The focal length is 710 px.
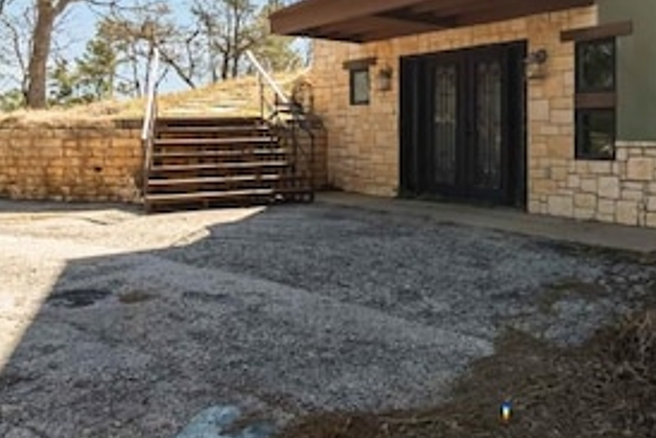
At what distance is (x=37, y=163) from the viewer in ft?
40.5

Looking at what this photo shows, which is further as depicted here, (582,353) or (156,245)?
(156,245)

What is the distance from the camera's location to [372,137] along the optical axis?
1211cm

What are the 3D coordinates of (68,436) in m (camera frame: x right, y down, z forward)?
(-1.09, 0.95, 3.58)

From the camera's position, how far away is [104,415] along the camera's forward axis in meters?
3.79

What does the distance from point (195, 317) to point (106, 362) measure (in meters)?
0.86

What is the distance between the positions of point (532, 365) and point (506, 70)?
6.33 meters

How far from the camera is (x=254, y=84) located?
62.1ft

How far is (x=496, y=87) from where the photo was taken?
9.78 meters

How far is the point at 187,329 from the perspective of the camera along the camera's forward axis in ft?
16.6

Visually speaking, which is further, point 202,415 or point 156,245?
point 156,245

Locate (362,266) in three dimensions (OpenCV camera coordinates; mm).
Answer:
(357, 427, 6627)

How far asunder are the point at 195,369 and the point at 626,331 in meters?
2.58

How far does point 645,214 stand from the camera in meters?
7.72

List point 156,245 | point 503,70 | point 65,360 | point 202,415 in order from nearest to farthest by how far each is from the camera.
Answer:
point 202,415
point 65,360
point 156,245
point 503,70

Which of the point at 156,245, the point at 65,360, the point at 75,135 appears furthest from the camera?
the point at 75,135

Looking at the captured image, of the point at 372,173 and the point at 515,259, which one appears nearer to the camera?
the point at 515,259

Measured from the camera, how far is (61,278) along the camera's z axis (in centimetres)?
662

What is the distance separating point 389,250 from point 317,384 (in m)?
3.43

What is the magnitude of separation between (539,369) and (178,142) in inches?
332

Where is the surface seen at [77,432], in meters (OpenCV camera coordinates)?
(-1.06, 0.94, 3.62)

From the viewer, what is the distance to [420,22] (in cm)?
1011

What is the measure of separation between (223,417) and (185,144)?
824cm
